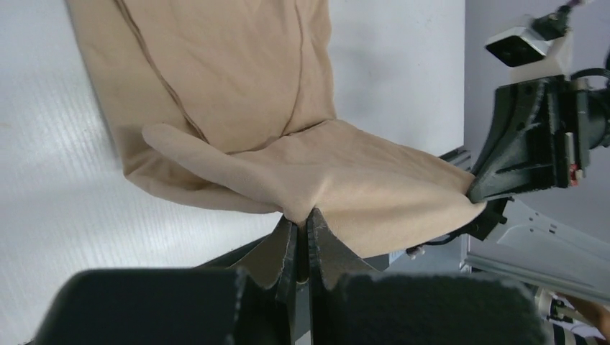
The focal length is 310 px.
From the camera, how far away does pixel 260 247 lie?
9.5 centimetres

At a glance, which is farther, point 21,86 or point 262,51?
point 262,51

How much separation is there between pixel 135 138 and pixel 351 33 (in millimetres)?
301

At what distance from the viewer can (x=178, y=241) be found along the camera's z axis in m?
0.282

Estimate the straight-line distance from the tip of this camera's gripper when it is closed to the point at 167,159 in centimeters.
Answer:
14.8

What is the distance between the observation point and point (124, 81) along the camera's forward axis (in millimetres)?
237

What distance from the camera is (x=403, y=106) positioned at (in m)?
0.519

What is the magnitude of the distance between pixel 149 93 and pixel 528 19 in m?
0.343

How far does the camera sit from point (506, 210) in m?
0.477

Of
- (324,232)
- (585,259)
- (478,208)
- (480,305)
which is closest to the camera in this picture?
(480,305)

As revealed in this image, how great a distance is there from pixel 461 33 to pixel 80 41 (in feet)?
2.227

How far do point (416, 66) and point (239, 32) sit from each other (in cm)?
34.8

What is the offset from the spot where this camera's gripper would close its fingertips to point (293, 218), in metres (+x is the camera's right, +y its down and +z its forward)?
(-0.004, -0.002, -0.025)

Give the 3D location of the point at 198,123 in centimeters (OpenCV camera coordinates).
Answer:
(-9.6, -4.7, 27.7)

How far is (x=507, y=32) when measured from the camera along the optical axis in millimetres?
290

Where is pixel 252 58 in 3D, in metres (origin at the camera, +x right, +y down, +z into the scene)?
(-0.054, -0.117, 0.310)

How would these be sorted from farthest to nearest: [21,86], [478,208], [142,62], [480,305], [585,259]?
[585,259], [478,208], [142,62], [21,86], [480,305]

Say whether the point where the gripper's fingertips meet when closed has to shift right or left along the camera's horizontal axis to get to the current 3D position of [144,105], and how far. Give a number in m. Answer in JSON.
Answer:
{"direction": "left", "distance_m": 0.128}

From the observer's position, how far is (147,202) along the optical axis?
0.261 meters

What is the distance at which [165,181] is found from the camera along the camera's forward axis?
0.792ft

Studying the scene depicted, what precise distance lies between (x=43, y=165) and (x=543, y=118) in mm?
403

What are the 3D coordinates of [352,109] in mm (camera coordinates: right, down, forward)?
(63, -92, 429)

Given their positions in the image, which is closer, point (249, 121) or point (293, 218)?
point (293, 218)

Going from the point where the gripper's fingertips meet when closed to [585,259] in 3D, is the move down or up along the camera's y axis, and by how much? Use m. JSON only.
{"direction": "down", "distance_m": 0.095}

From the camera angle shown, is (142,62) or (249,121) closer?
(142,62)

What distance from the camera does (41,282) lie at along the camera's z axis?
219 millimetres

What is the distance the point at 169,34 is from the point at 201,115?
0.225 feet
